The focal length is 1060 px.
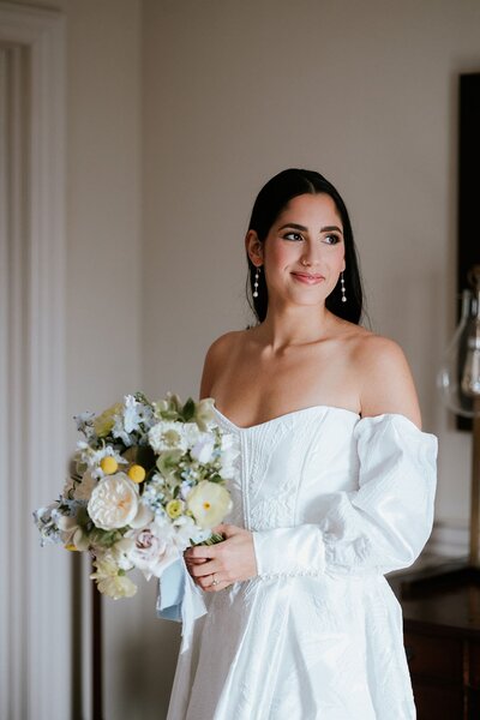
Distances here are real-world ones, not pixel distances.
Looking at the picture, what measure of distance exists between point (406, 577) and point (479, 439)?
44cm

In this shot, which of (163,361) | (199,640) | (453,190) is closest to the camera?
(199,640)

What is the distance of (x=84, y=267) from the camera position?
362cm

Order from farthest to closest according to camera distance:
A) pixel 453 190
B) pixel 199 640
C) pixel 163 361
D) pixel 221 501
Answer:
1. pixel 163 361
2. pixel 453 190
3. pixel 199 640
4. pixel 221 501

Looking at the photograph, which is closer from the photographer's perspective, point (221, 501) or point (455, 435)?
point (221, 501)

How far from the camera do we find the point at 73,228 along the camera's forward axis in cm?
358

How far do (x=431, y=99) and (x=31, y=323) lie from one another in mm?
1444

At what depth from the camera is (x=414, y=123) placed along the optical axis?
3.22 metres

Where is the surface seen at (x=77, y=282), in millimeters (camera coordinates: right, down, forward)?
(-552, -263, 3598)

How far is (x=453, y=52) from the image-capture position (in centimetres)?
315

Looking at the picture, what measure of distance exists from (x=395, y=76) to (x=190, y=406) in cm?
182

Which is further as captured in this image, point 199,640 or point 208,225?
point 208,225

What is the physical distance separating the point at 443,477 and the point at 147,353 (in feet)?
3.93

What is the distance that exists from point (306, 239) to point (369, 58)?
147cm

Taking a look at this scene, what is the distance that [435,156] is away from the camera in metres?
3.19

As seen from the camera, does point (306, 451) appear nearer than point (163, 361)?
Yes

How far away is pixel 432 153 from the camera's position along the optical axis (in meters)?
3.19

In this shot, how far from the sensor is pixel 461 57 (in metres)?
3.14

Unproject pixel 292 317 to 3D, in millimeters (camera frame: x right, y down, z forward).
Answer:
(103, -84, 2100)

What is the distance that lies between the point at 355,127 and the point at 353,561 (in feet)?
5.93

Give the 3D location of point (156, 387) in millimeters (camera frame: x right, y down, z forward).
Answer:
(-300, 97, 3818)

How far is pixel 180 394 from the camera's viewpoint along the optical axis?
12.3 feet

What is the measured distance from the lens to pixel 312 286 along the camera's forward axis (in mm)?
2033
